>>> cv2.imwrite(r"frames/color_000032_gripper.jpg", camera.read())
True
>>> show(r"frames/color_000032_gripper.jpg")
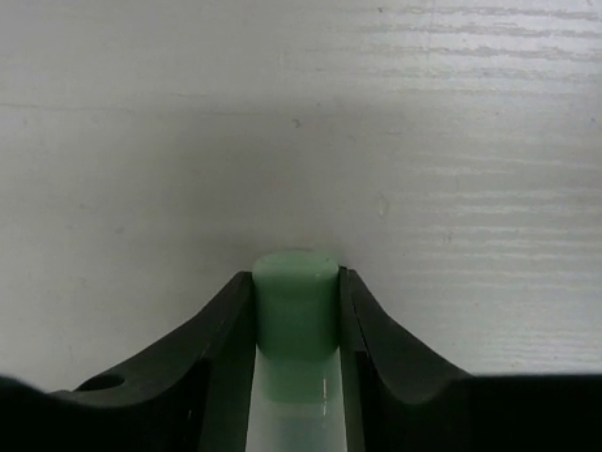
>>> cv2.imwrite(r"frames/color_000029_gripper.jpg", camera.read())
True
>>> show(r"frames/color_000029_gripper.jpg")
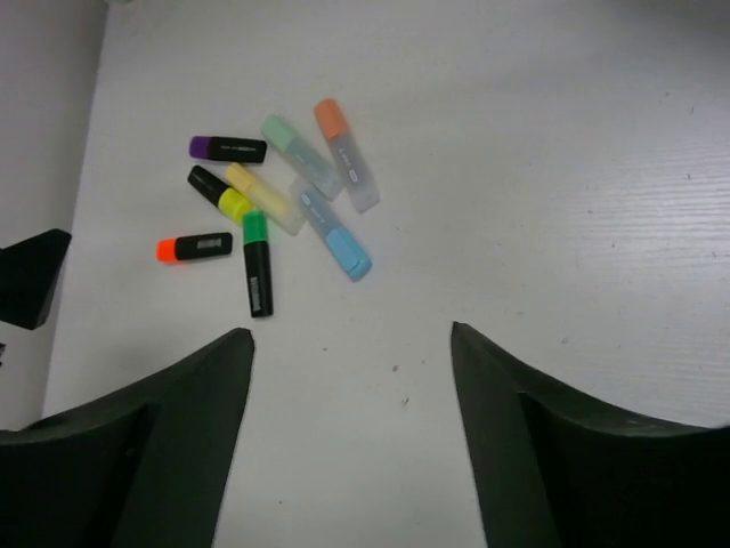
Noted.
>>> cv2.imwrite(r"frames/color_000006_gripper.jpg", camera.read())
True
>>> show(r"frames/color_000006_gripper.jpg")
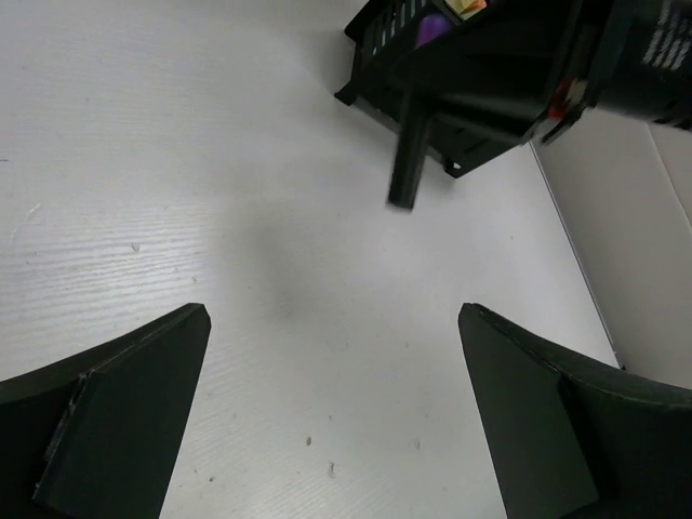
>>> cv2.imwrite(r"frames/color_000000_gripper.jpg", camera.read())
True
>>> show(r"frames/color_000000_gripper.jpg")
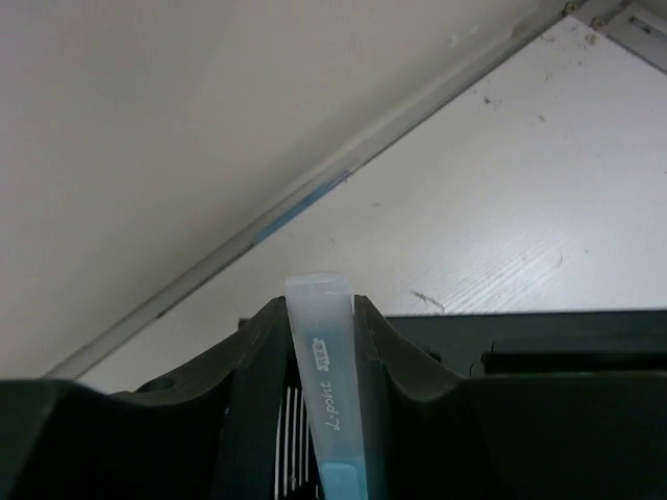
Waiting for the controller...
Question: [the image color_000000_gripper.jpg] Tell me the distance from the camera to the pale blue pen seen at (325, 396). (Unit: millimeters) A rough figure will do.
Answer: 155

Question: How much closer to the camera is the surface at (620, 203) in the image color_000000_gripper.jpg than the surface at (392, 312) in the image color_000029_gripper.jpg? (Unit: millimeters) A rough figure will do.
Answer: 77

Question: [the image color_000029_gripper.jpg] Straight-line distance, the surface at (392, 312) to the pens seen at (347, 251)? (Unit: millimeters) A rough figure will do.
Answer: 64

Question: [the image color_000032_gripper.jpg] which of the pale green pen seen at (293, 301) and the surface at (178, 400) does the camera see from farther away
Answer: pale green pen seen at (293, 301)

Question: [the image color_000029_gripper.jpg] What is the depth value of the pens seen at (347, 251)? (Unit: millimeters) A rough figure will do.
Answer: 384

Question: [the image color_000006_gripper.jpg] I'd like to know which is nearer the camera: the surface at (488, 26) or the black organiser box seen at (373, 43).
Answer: surface at (488, 26)

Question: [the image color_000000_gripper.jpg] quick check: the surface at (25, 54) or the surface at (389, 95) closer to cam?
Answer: surface at (25, 54)

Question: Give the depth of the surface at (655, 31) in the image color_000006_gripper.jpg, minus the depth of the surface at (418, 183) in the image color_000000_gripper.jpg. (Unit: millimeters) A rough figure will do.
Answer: -144

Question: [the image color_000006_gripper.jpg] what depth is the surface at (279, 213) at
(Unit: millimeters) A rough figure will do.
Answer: 337

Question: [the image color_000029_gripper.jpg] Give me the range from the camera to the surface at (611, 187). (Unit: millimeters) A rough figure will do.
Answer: 304

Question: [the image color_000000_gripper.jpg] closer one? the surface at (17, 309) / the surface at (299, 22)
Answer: surface at (299, 22)

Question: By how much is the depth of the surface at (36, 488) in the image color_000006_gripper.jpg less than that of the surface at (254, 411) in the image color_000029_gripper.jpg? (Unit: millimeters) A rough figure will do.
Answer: 357

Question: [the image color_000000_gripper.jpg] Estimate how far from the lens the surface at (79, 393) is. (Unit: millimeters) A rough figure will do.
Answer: 34

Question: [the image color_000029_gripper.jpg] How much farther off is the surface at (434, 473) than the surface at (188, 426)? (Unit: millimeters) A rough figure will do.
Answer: 237

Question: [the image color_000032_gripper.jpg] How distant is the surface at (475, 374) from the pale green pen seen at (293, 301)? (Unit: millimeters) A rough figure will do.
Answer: 61

